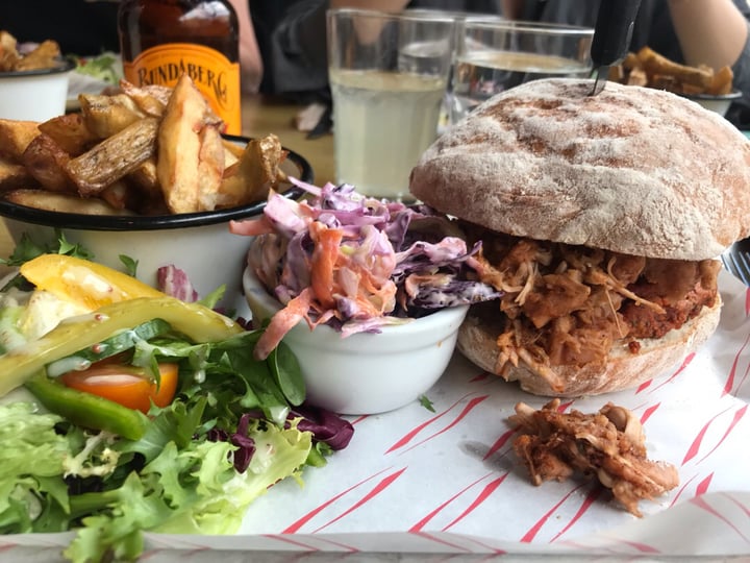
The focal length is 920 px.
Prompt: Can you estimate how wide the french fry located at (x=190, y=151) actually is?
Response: 26 millimetres

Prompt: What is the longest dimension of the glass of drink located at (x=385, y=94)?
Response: 109 millimetres

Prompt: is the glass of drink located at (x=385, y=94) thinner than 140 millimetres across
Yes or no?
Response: yes

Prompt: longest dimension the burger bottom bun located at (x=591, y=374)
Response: 96 millimetres

